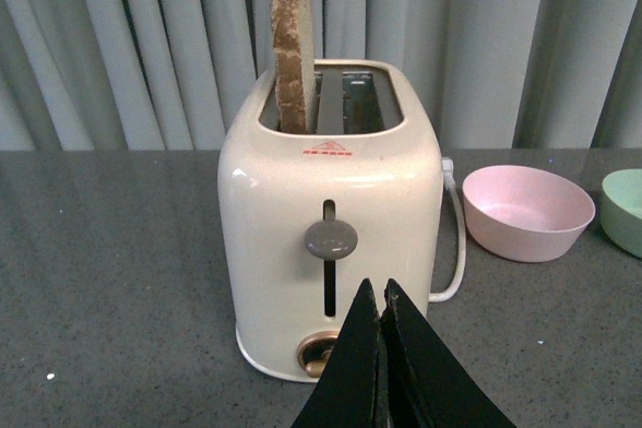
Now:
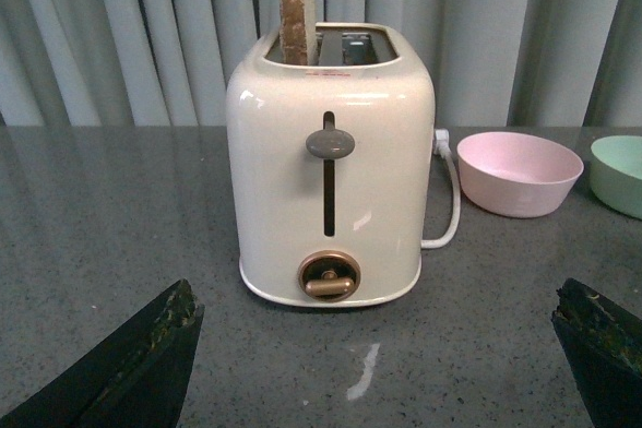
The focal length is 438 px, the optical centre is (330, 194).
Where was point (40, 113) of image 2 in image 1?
[30, 136]
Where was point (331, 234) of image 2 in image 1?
[332, 314]
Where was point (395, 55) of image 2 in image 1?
[399, 109]
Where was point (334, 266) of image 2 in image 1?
[335, 347]
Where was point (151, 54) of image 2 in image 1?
[143, 78]
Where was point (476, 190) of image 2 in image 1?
[482, 232]
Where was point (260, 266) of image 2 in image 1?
[257, 342]
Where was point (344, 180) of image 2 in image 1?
[345, 266]
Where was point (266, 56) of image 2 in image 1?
[261, 116]
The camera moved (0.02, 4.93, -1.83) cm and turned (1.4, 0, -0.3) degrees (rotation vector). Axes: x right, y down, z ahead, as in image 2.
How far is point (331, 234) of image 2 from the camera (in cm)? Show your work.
Same point in image 1: (332, 314)
Lens distortion: small
With the camera's turn undone = (332, 314) rotated by (-1.4, 0, 0.3) degrees = (331, 326)
Parallax in y = 326 - 234 = 92 px
Pixels from centre = 326 - 194 = 132 px
Depth = (focal length * move down - pixels from centre * move ahead) / parallax = (438 * 4.93 - 132 * (-1.83)) / 92 = (2159.34 - (-241.56)) / 92 = 2400.9 / 92 = 26.1 cm
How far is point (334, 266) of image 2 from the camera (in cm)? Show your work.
Same point in image 1: (335, 347)
Lens distortion: small
With the camera's turn undone = (335, 347) rotated by (-1.4, 0, 0.3) degrees = (334, 359)
Parallax in y = 359 - 266 = 93 px
Pixels from centre = 359 - 194 = 165 px
Depth = (focal length * move down - pixels from centre * move ahead) / parallax = (438 * 4.93 - 165 * (-1.83)) / 93 = (2159.34 - (-301.95)) / 93 = 2461.29 / 93 = 26.5 cm
